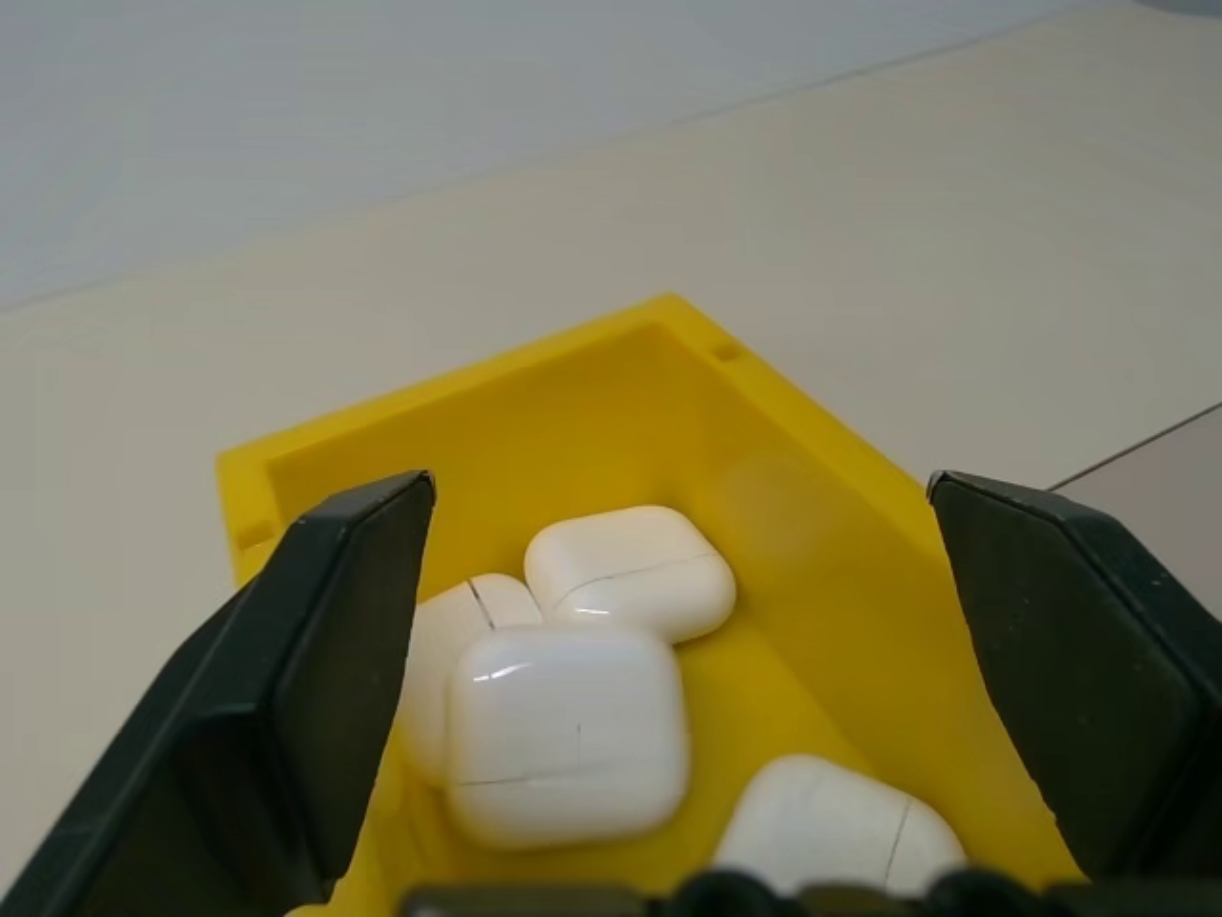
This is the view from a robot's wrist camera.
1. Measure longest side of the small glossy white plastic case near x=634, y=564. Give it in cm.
Probably 5.5 cm.
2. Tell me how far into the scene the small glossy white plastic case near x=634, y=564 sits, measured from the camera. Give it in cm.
19.4 cm from the camera.
